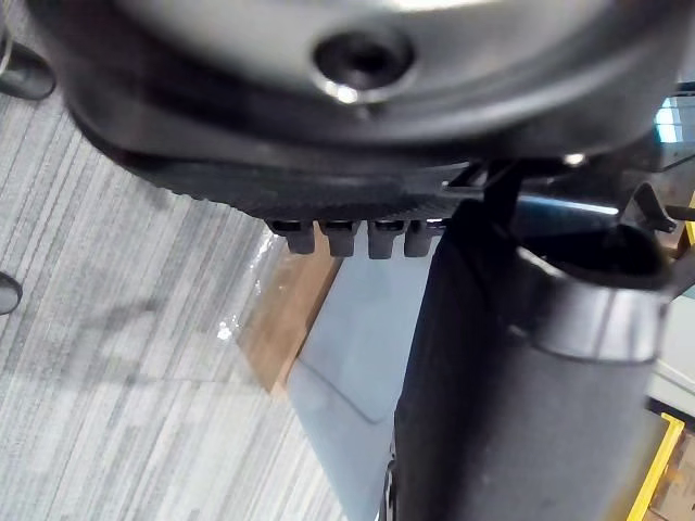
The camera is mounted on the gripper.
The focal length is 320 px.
How far does point (55, 335) sit from point (201, 372) (mm)? Number only.
259

Is the gap between the camera and point (201, 372) smaller than 300 mm? Write 1 for yes and 0 for no.
0

Compared with point (64, 290), is point (414, 197) closer to the camera? Write 1 for yes and 0 for no.
1

Work out how far point (159, 229) is from the camera's viewpoint. Measure in mm. Number only.
573

Could you work out the distance between point (117, 390) and point (73, 404) (mm)? Number only.
68

how far away is point (73, 404) from the camera in this shot
Measure in mm. Number only.
579

How far from the camera would you say point (55, 335) is (mm)? Number only.
536

